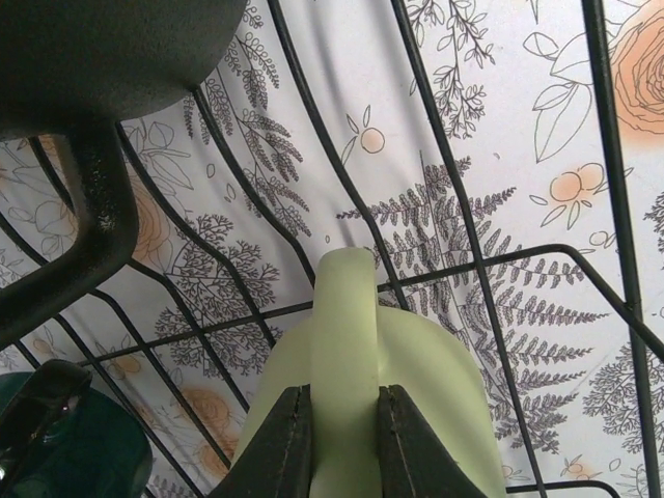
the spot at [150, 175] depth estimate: 16 cm
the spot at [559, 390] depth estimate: 19 cm
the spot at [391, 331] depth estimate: 12 cm
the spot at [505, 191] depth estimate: 15 cm
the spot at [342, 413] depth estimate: 8 cm
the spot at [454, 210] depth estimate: 16 cm
